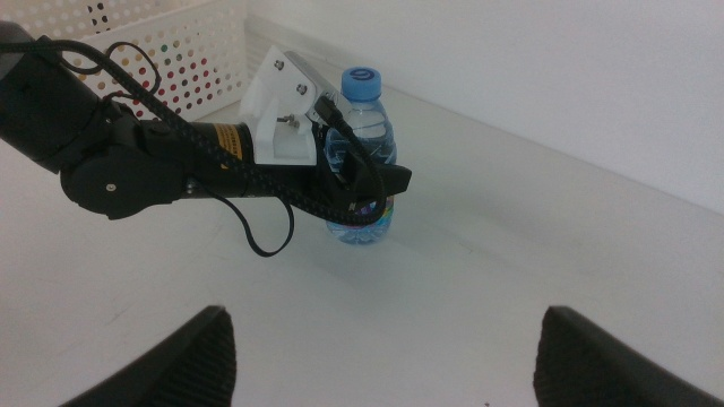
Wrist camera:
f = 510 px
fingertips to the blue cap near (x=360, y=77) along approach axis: 31 cm
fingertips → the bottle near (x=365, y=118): 31 cm
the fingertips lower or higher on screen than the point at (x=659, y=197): lower
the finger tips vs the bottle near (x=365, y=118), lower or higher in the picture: lower
